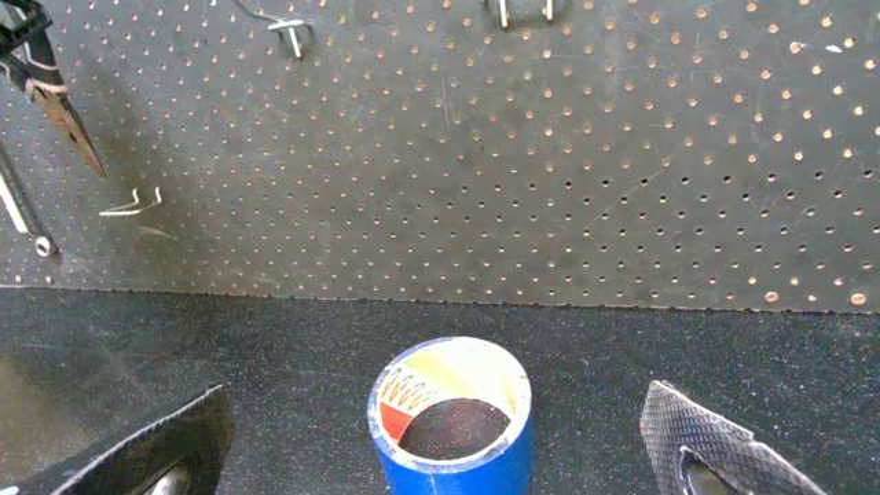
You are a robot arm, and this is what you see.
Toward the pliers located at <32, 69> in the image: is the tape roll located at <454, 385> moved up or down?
up

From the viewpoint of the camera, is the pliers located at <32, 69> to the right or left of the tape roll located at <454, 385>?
left

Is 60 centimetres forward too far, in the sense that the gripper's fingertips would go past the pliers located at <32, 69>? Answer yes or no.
yes

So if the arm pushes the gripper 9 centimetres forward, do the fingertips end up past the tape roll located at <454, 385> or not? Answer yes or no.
no

